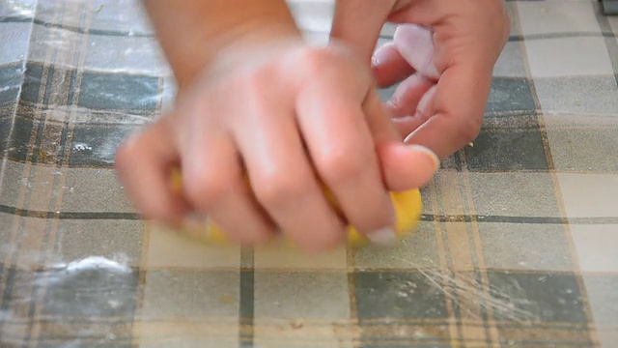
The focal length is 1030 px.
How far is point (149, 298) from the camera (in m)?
0.446
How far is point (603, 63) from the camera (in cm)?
59.4
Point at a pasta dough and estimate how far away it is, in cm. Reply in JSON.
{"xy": [355, 239], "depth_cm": 46.2}
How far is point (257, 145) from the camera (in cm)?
39.6
